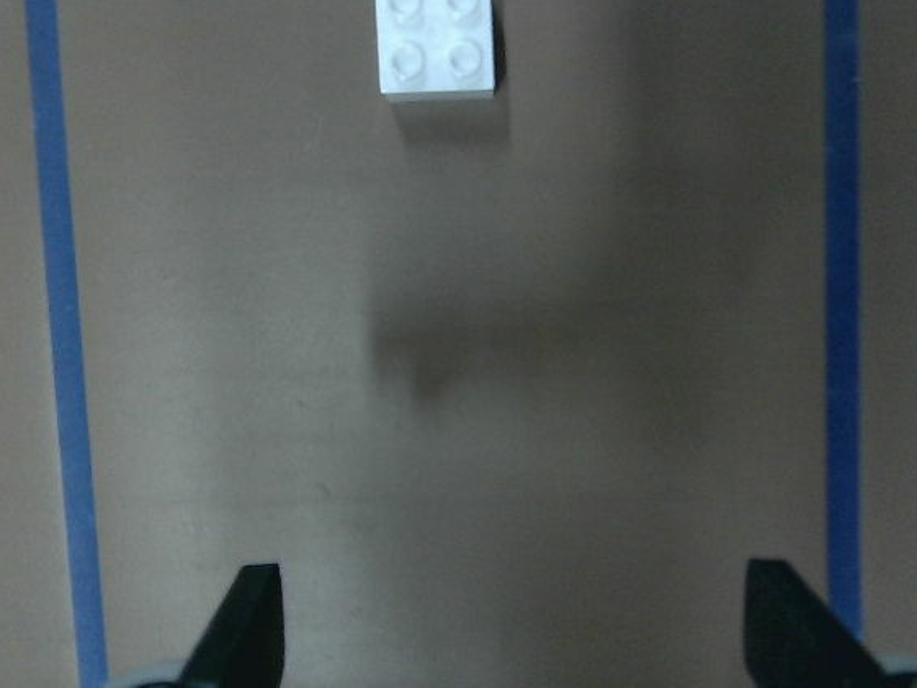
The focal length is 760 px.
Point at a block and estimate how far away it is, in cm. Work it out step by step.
Pixel: (433, 25)
Opposite edges: (378, 39), (492, 34)
Apparent size = √((492 − 378)² + (39 − 34)²) = 114 px
Physical size ≈ 3.2 cm
Depth = focal length × physical size / apparent size = 760 × 3.2 / 114 = 21.3 cm
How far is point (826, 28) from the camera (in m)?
0.219
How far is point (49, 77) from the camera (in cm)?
23.1
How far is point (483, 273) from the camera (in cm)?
23.1
